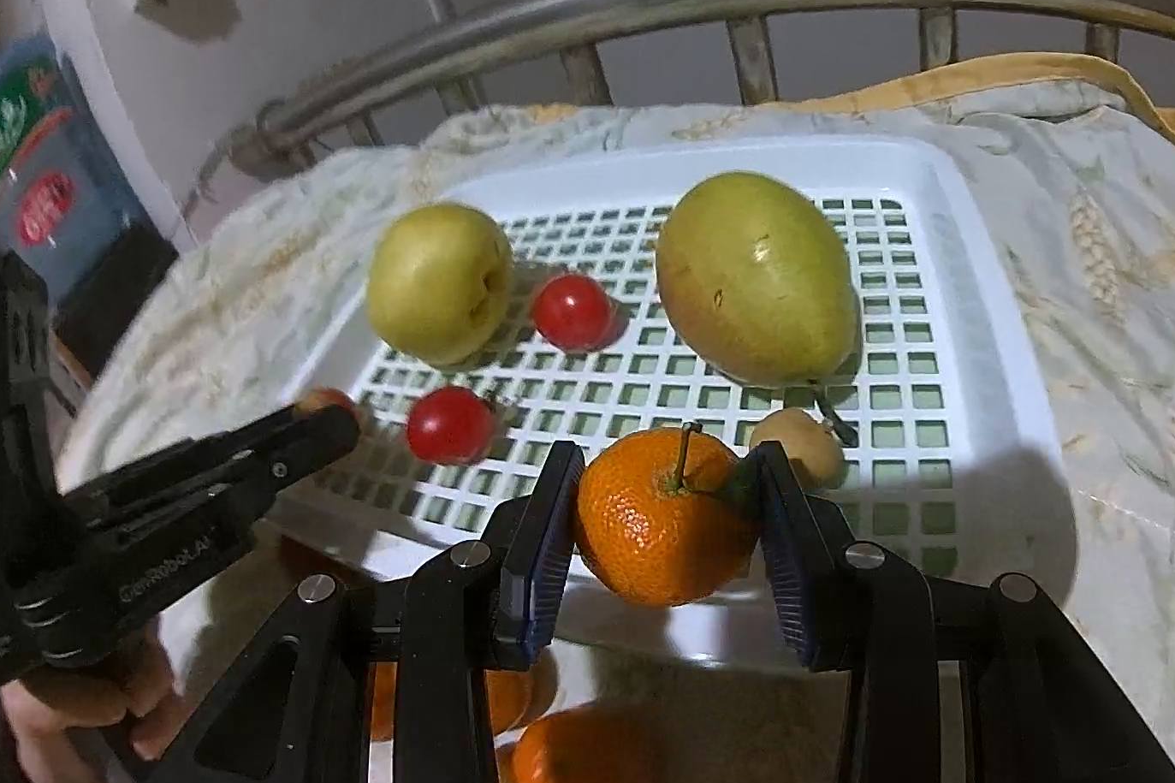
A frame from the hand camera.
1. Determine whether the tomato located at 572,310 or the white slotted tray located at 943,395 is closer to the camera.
the white slotted tray
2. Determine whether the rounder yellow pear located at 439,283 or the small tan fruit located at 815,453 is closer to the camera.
the small tan fruit
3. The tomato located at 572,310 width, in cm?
3.2 centimetres
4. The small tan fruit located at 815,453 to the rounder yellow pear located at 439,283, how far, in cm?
15.1 centimetres
